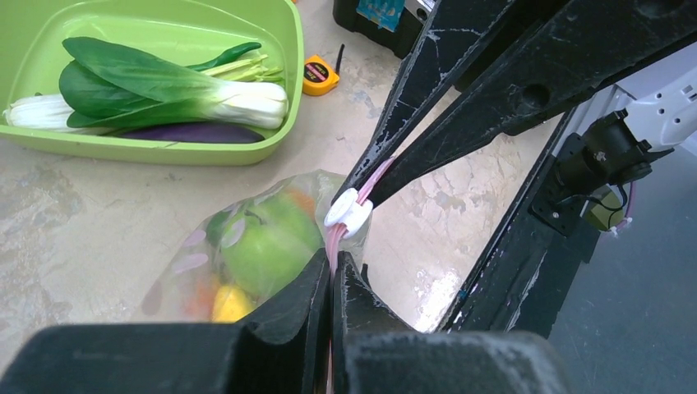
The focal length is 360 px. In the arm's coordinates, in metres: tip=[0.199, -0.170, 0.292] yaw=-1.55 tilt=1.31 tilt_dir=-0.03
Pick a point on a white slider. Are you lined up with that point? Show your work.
White slider: at (347, 213)
Where the gripper would land, going straight down: (335, 257)
Error right in the image: about -0.002 m
Error up in the image: about 0.005 m
Image right, in the arm's axes = (cos(yaw), sin(yaw)) = (cos(-1.55), sin(-1.55)) = (0.021, -1.000)
Image up, in the arm's axes = (-sin(yaw), cos(yaw)) = (1.000, 0.021)
Move = error right * image right + error up * image up = -0.002 * (0.021, -1.000) + 0.005 * (1.000, 0.021) = (0.005, 0.002) m
New position = tip + move = (0.199, -0.170) + (0.005, 0.002) = (0.204, -0.168) m
Length of the move = sqrt(0.005^2 + 0.002^2) = 0.005 m
Lined up (within 0.02 m)? 0.005 < 0.02, so yes
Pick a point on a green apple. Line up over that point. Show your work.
Green apple: at (267, 266)
Where the gripper would land, going straight down: (335, 257)
Error right in the image: about -0.034 m
Error up in the image: about 0.031 m, after correcting for the viewing angle (in raw pixels, the point is below the landing spot)
Image right, in the arm's axes = (cos(yaw), sin(yaw)) = (cos(-1.55), sin(-1.55)) = (0.021, -1.000)
Image up, in the arm's axes = (-sin(yaw), cos(yaw)) = (1.000, 0.021)
Move = error right * image right + error up * image up = -0.034 * (0.021, -1.000) + 0.031 * (1.000, 0.021) = (0.030, 0.035) m
New position = tip + move = (0.199, -0.170) + (0.030, 0.035) = (0.229, -0.135) m
Length of the move = sqrt(0.030^2 + 0.035^2) = 0.046 m
Already lined up (within 0.02 m)? 0.046 >= 0.02, so no
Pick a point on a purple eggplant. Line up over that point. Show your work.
Purple eggplant: at (195, 131)
Where the gripper would land, going straight down: (335, 257)
Error right in the image: about -0.140 m
Error up in the image: about 0.214 m
Image right, in the arm's axes = (cos(yaw), sin(yaw)) = (cos(-1.55), sin(-1.55)) = (0.021, -1.000)
Image up, in the arm's axes = (-sin(yaw), cos(yaw)) = (1.000, 0.021)
Move = error right * image right + error up * image up = -0.140 * (0.021, -1.000) + 0.214 * (1.000, 0.021) = (0.211, 0.144) m
New position = tip + move = (0.199, -0.170) + (0.211, 0.144) = (0.410, -0.026) m
Length of the move = sqrt(0.211^2 + 0.144^2) = 0.255 m
Already lined up (within 0.02 m)? 0.255 >= 0.02, so no
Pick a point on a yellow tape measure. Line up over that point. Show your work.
Yellow tape measure: at (320, 77)
Where the gripper would land, going straight down: (335, 257)
Error right in the image: about 0.007 m, after correcting for the viewing angle (in raw pixels, the point is left of the landing spot)
Error up in the image: about 0.356 m
Image right, in the arm's axes = (cos(yaw), sin(yaw)) = (cos(-1.55), sin(-1.55)) = (0.021, -1.000)
Image up, in the arm's axes = (-sin(yaw), cos(yaw)) = (1.000, 0.021)
Move = error right * image right + error up * image up = 0.007 * (0.021, -1.000) + 0.356 * (1.000, 0.021) = (0.356, 0.000) m
New position = tip + move = (0.199, -0.170) + (0.356, 0.000) = (0.555, -0.170) m
Length of the move = sqrt(0.356^2 + 0.000^2) = 0.356 m
Already lined up (within 0.02 m)? 0.356 >= 0.02, so no
